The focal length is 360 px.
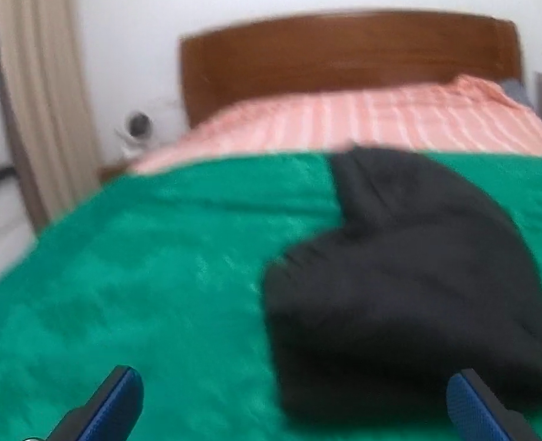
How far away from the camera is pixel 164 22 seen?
6.122 ft

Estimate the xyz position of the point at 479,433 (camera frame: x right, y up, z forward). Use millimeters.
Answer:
(57, -57, 74)

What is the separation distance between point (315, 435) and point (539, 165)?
108.1 cm

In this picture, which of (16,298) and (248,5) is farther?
(248,5)

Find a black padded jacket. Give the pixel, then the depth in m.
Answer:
(409, 284), 0.245 m

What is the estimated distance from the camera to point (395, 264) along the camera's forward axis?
0.26m

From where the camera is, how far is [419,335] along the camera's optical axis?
221 mm

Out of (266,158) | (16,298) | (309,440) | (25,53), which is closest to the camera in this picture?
(309,440)

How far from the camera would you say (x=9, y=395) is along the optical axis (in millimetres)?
329

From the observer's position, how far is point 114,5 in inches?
72.59

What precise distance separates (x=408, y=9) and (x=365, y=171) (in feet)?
5.79

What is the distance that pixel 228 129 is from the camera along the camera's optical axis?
5.656ft

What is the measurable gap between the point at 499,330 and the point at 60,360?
0.49 meters

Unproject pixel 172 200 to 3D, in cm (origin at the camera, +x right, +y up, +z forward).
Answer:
(-23.5, 5.1, 84.1)

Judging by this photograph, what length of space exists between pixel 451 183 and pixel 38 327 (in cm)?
59.1

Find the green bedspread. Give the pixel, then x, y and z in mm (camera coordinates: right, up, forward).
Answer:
[120, 290], at (-236, -104, 526)

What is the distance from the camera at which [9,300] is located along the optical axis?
0.54 m

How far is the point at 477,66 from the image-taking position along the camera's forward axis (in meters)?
1.58

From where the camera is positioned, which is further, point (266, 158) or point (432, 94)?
point (432, 94)
